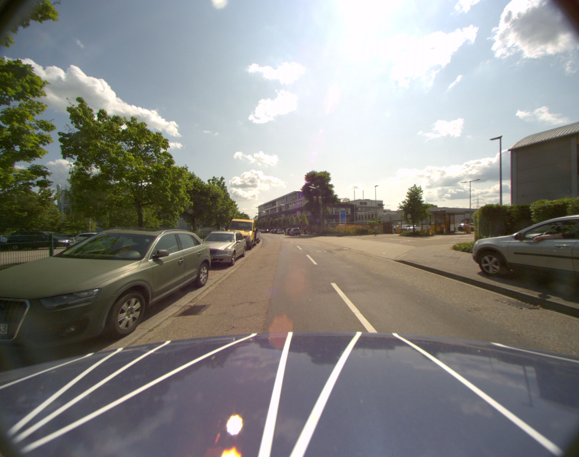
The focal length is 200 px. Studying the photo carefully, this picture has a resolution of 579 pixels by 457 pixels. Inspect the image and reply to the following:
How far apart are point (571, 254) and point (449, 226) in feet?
109

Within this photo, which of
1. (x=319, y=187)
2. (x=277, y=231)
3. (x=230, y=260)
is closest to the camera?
(x=230, y=260)

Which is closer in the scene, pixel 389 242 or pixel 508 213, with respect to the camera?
pixel 508 213

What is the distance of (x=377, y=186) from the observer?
34.9 metres

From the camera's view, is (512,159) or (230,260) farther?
(512,159)

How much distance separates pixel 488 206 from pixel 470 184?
26.7m

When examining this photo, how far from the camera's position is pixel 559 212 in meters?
8.31

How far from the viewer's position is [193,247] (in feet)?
17.6

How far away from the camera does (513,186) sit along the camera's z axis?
15.9 metres

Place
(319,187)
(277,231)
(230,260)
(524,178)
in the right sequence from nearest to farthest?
(230,260), (524,178), (319,187), (277,231)

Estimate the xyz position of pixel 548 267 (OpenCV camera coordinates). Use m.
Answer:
(5.26, 0.75, 4.16)

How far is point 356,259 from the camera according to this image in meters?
10.3

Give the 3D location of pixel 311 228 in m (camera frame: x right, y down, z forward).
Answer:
(4.65, -0.55, 44.22)

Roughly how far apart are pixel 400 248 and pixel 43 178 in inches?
770

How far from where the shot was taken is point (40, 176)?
869 centimetres

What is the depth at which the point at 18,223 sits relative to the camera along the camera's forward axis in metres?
20.2

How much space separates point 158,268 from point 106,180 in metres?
13.3

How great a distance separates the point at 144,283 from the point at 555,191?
77.0 ft

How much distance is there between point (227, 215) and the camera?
26532 millimetres

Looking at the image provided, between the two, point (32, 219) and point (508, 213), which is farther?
point (32, 219)

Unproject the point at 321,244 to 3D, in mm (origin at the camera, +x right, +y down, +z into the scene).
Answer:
(3014, 1356, 19671)

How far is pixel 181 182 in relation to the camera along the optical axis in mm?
14469

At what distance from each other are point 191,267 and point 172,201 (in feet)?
28.9
